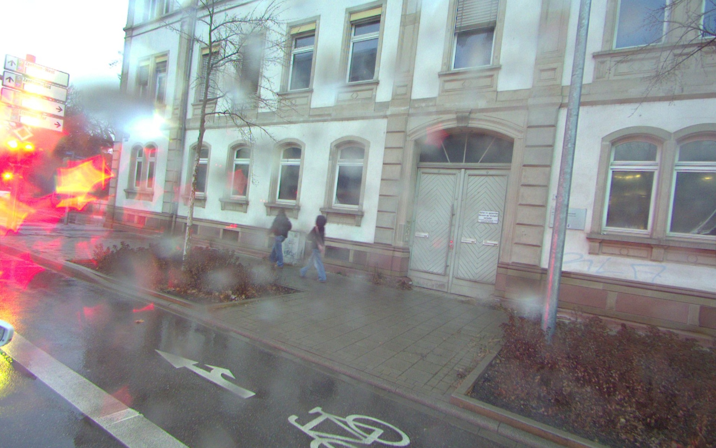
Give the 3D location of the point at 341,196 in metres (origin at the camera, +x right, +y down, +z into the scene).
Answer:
(-0.54, -1.08, 11.10)

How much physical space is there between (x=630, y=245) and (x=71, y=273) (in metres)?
11.1

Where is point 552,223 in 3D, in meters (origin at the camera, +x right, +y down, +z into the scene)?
(4.20, -0.22, 8.02)

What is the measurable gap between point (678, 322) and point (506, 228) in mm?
3462

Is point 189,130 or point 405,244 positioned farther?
point 189,130

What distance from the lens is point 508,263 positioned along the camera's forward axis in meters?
8.43

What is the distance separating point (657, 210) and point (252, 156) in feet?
37.6

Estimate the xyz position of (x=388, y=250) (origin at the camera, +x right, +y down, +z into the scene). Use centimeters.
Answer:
(78, 42, 995)

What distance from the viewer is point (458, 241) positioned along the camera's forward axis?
374 inches

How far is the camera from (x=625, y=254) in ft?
24.0

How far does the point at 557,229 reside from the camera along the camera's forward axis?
314 inches

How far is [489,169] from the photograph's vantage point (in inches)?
361

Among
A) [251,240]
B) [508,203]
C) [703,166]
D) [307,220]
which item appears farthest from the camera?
[251,240]

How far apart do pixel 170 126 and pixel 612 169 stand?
15.5m

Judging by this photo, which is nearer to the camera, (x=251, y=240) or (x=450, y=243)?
(x=450, y=243)

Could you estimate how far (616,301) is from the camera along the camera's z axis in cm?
732

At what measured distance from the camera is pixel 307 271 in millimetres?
9390

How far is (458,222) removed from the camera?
950 centimetres

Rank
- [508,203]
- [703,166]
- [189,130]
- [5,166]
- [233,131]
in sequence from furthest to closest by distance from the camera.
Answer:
[5,166], [189,130], [233,131], [508,203], [703,166]

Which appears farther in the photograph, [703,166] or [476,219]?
[476,219]

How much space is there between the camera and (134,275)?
7272 mm

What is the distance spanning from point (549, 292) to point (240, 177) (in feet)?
36.5

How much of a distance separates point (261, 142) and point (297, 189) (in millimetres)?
2437
